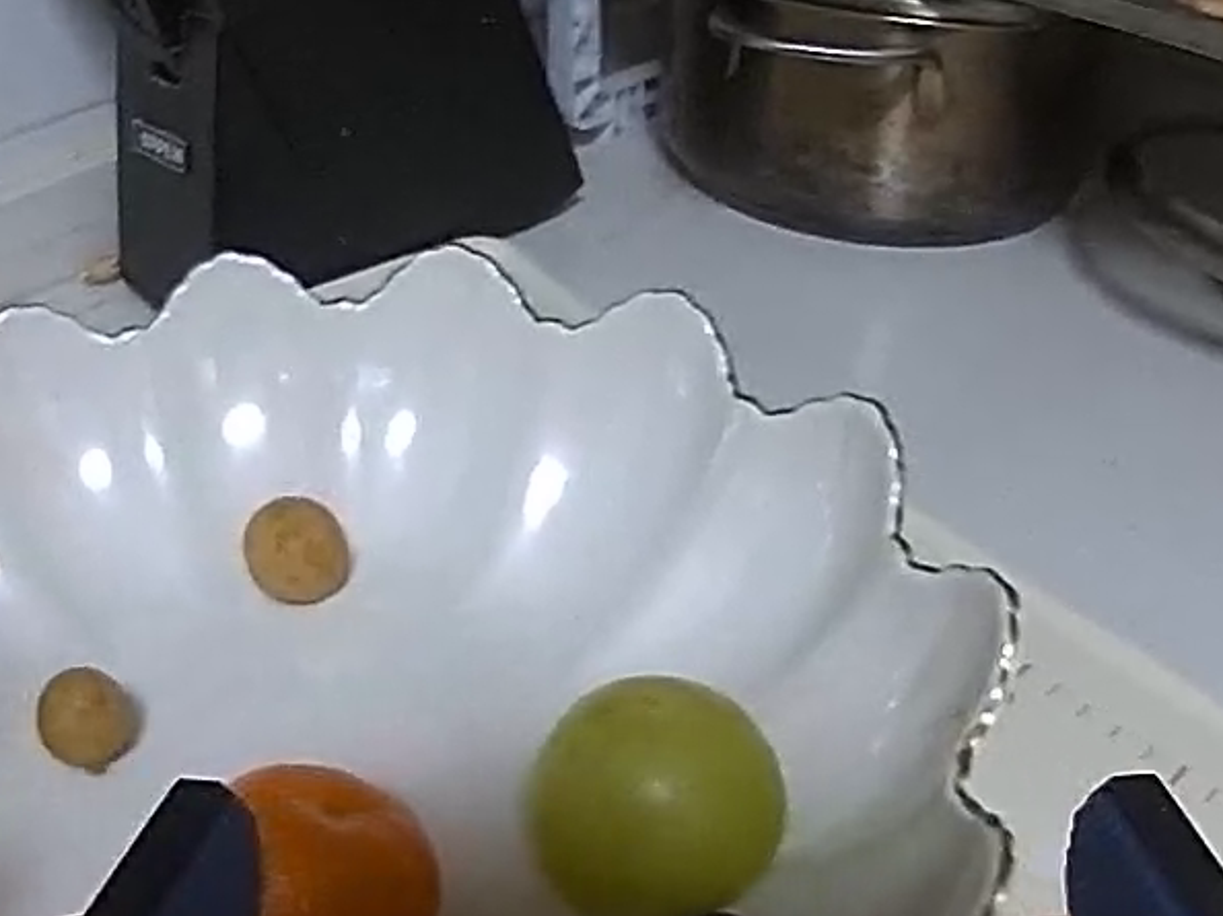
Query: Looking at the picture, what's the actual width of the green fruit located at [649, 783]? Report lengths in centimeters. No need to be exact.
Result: 5 centimeters
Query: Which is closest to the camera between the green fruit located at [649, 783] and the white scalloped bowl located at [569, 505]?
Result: The green fruit
